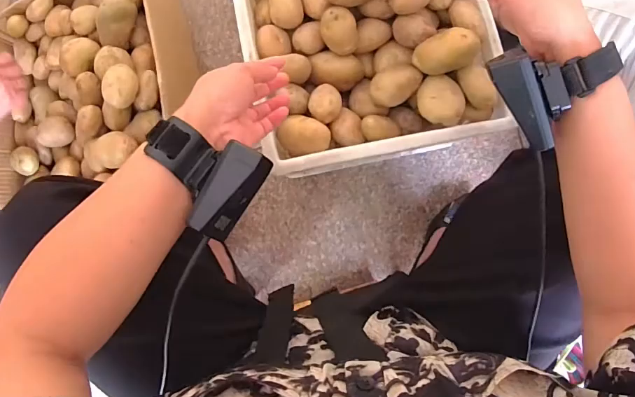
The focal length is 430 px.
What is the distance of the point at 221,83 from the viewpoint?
1.078 ft

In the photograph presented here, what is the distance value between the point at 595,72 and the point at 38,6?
2.540 ft

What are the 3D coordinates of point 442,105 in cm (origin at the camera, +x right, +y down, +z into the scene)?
(14.7, -11.0, 48.7)

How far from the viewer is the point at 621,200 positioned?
24.5 centimetres

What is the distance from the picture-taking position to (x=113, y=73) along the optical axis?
520 millimetres

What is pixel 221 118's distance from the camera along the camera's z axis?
32.2 cm

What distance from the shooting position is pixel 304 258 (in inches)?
30.00

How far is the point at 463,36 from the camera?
443mm

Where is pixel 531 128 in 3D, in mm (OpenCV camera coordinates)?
(145, -47, 265)

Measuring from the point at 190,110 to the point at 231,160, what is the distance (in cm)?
5.8

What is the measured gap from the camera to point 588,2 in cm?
42.9

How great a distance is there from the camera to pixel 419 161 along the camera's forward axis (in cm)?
76.7

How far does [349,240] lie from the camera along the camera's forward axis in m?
0.769

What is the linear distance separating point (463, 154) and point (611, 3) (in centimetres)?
41.2

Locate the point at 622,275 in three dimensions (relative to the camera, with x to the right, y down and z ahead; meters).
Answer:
(0.216, 0.056, 0.249)
